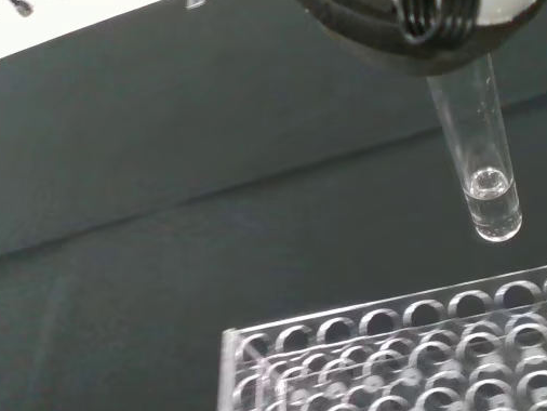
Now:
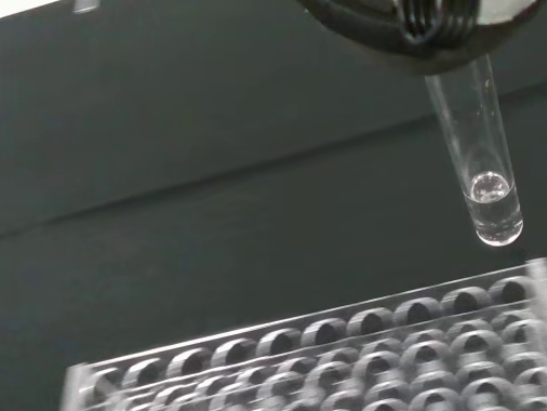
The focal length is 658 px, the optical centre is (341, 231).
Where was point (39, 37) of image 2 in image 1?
[161, 30]
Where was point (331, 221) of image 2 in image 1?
[460, 193]
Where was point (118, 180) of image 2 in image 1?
[245, 161]
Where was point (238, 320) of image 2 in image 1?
[372, 292]
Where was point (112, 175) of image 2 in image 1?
[240, 157]
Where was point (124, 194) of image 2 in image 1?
[252, 174]
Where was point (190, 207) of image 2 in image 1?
[317, 184]
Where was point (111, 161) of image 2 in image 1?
[238, 144]
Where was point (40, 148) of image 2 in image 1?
[170, 135]
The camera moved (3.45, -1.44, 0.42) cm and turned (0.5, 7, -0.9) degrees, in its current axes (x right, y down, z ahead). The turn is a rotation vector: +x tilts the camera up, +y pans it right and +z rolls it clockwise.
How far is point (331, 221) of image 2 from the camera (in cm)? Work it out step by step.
In image 1: (460, 193)
Lens distortion: small
With the camera's turn undone = (460, 193) rotated by (-0.5, -7, 0.9) degrees = (379, 200)
Disparity in x = 379 − 331 = 48 px
Pixels from centre = 379 − 341 = 38 px
Depth = (focal length × move right − pixels from centre × move ahead) / disparity = (658 × 3.45 − 38 × 0.42) / 48 = (2270.1 − 15.96) / 48 = 2254.14 / 48 = 47.0 cm
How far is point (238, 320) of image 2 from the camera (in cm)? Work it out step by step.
In image 1: (372, 292)
Lens distortion: small
With the camera's turn undone = (372, 292) rotated by (-0.5, -7, 0.9) degrees = (290, 298)
Disparity in x = 290 − 238 = 52 px
Pixels from centre = 290 − 341 = -51 px
Depth = (focal length × move right − pixels from centre × move ahead) / disparity = (658 × 3.45 − (-51) × 0.42) / 52 = (2270.1 − (-21.42)) / 52 = 2291.52 / 52 = 44.1 cm
